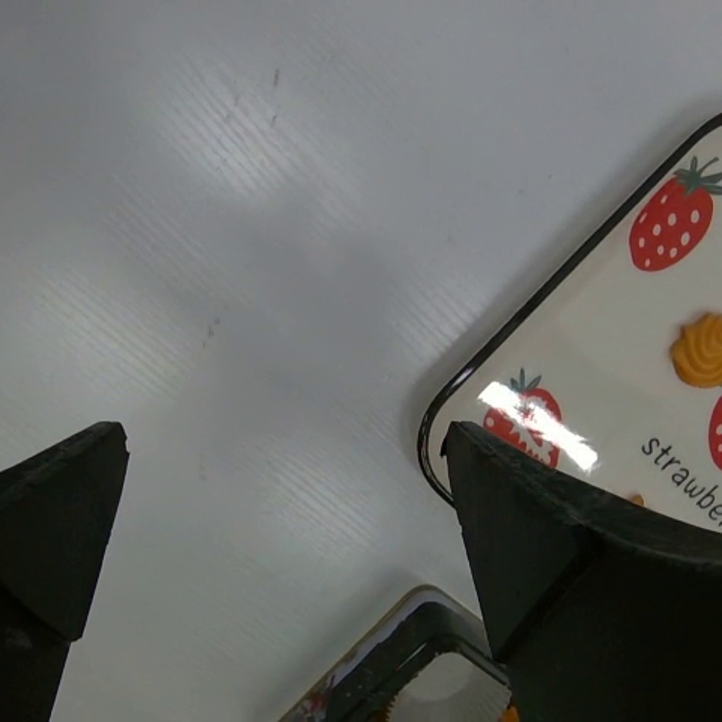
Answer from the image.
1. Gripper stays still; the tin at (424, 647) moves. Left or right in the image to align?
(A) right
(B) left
B
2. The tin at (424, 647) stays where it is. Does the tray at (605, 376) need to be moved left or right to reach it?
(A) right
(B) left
B
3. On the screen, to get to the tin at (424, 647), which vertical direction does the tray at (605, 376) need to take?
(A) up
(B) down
B
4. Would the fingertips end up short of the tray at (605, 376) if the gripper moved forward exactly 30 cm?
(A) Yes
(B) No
B
